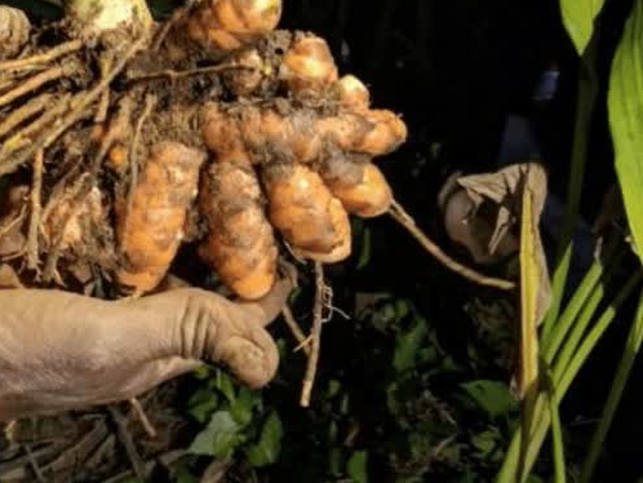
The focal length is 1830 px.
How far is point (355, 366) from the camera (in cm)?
126.4
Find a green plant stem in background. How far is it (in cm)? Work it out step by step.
Position in the image: (573, 182)
Opposite edges: (550, 340), (594, 45)
Size in the image = sqrt((594 - 550)**2 + (340 - 45)**2) = 298 px
Real size ~ 15.0 cm
Depth = focal length * real size / size in the image = 1830 * 15.0 / 298 = 92.1 cm
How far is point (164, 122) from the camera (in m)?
0.835
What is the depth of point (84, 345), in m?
0.770
